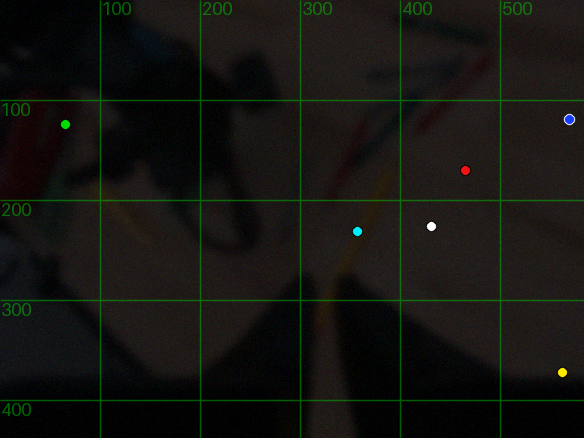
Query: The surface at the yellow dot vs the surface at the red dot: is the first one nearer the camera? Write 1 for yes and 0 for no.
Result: 1
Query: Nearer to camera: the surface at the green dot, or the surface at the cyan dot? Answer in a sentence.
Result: In the comparison between the surface at the green dot and the surface at the cyan dot, the closer to the camera is the surface at the cyan dot.
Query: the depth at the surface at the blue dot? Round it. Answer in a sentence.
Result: The surface at the blue dot appears at a camera distance of 0.31m.
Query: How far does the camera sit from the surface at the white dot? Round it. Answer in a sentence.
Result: The range from the camera to the surface at the white dot is 0.35m.
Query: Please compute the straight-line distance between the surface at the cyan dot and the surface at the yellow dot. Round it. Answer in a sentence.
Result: A straight line from the surface at the cyan dot to the surface at the yellow dot would be 0.19m long.
